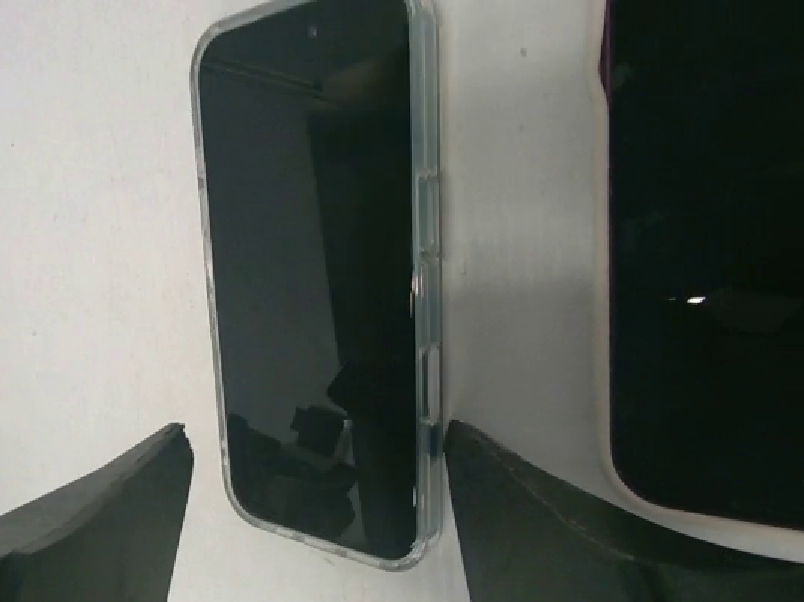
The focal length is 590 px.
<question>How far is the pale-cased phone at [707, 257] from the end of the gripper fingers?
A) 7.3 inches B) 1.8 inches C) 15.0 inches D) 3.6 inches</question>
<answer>D) 3.6 inches</answer>
